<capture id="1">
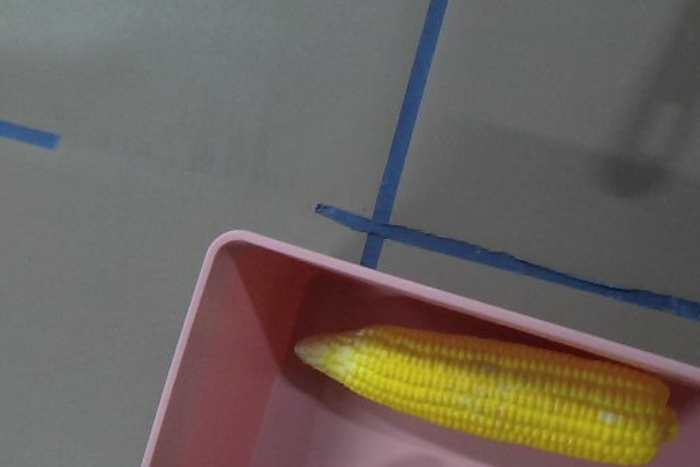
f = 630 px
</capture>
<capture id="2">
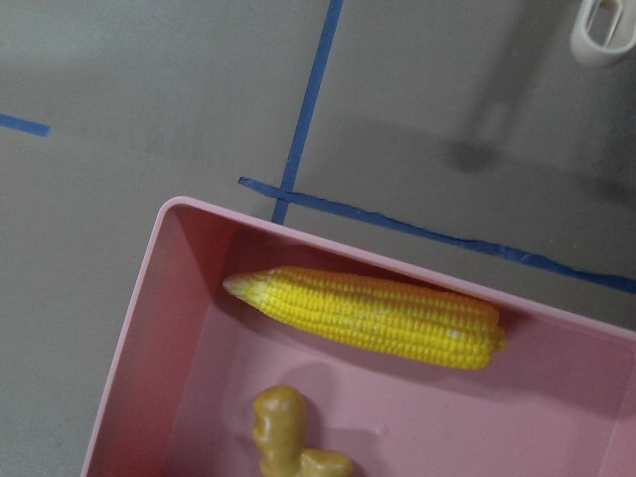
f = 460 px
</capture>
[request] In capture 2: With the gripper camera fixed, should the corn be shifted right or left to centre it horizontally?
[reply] Left
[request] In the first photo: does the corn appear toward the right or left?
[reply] Right
